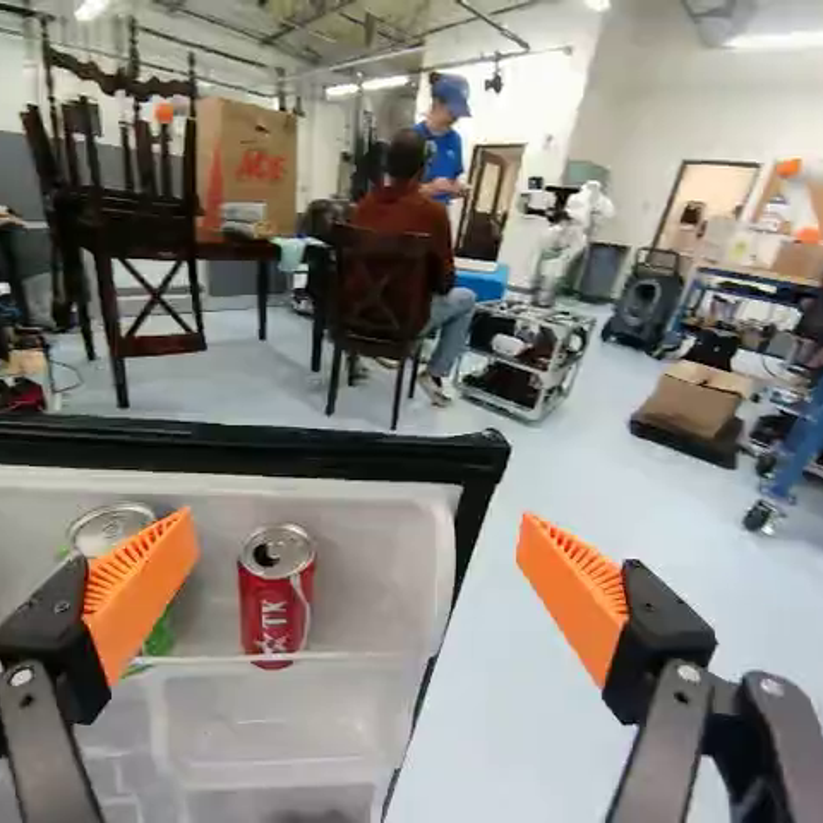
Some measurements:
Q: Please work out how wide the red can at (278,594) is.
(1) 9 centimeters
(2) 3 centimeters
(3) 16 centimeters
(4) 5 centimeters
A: 4
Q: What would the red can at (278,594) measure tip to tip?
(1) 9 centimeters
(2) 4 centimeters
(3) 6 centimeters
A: 1
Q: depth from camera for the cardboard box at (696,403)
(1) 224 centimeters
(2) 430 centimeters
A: 1
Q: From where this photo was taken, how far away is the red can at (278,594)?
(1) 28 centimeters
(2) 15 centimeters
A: 1
